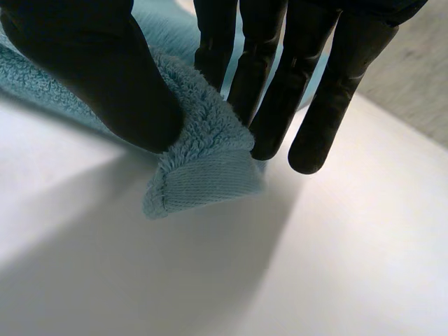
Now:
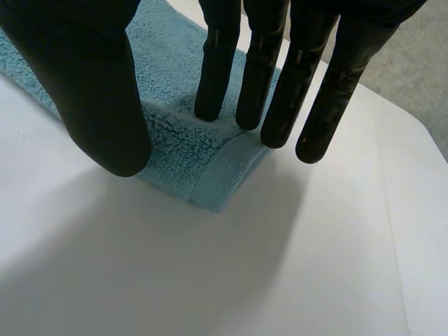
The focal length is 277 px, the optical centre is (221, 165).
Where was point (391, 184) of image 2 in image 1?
out of view
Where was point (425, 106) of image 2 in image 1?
out of view
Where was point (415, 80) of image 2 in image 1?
out of view
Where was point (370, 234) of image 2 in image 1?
out of view
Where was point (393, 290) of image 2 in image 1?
out of view
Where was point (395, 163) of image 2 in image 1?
out of view
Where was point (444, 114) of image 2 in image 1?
out of view
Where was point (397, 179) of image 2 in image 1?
out of view
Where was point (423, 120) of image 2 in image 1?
out of view
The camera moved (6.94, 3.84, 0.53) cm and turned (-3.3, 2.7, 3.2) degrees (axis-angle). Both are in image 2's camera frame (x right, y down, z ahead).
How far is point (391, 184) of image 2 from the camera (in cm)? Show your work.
In image 1: out of view, so can't triangulate
Depth ~ 25.7 cm
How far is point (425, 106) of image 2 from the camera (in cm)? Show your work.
In image 1: out of view, so can't triangulate
Depth ~ 54.5 cm
